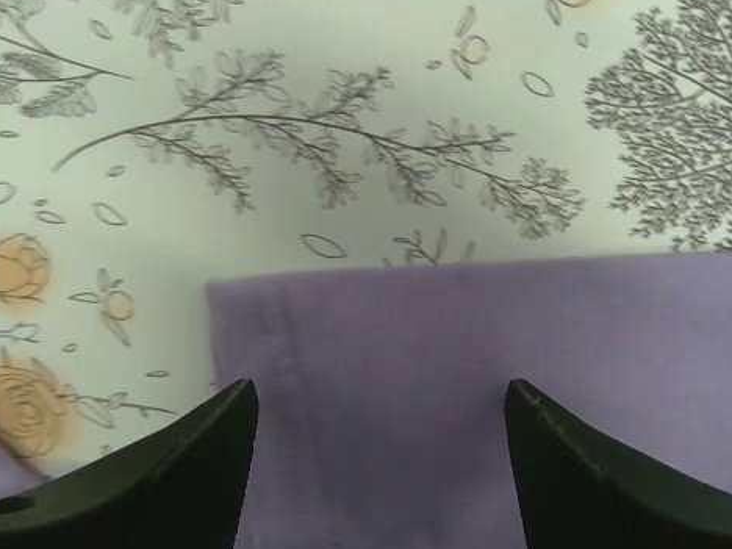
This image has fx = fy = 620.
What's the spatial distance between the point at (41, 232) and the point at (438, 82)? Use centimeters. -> About 10.8 cm.
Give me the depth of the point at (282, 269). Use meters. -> About 0.156 m.
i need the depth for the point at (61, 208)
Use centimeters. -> About 16.1 cm.
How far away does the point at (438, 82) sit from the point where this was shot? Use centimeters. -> About 14.7 cm.
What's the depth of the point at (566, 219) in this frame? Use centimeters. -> About 14.6 cm.
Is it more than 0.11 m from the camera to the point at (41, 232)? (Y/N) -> Y.
